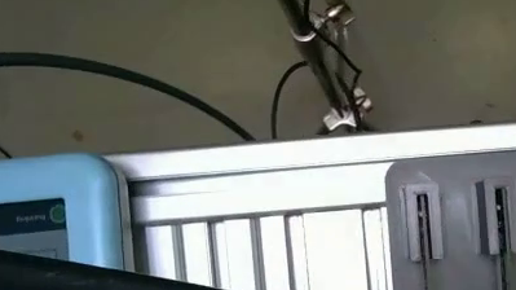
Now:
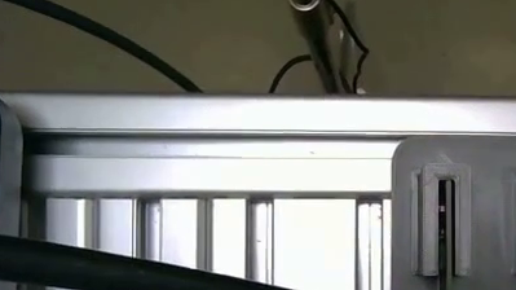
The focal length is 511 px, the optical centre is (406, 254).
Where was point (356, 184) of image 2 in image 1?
[360, 198]
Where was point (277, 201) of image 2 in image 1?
[305, 215]
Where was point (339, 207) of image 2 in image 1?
[349, 215]
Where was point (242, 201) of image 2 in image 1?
[280, 217]
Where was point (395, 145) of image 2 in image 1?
[386, 167]
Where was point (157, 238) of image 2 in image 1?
[224, 250]
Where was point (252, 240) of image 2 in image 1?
[291, 245]
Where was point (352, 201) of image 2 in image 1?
[358, 210]
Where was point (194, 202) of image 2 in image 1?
[247, 221]
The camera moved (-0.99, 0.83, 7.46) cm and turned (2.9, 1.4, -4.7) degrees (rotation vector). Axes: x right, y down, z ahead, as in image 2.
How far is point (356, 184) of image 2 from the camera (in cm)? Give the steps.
In image 1: (360, 198)
Lens distortion: small
Corrected for the turn = (360, 198) rotated by (-2.9, -1.4, 4.7) degrees = (351, 220)
Parallax in y = 220 - 184 = 36 px
Pixels from centre = 220 - 254 = -34 px
Depth = (focal length * move down - pixels from centre * move ahead) / parallax = (511 * 0.83 - (-34) * 7.46) / 36 = (424.13 - (-253.64)) / 36 = 677.77 / 36 = 18.8 cm
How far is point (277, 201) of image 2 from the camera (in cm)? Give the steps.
In image 1: (305, 215)
Lens distortion: small
Corrected for the turn = (305, 215) rotated by (-2.9, -1.4, 4.7) degrees = (295, 232)
Parallax in y = 232 - 201 = 31 px
Pixels from centre = 232 - 254 = -22 px
Depth = (focal length * move down - pixels from centre * move ahead) / parallax = (511 * 0.83 - (-22) * 7.46) / 31 = (424.13 - (-164.12)) / 31 = 588.25 / 31 = 19.0 cm
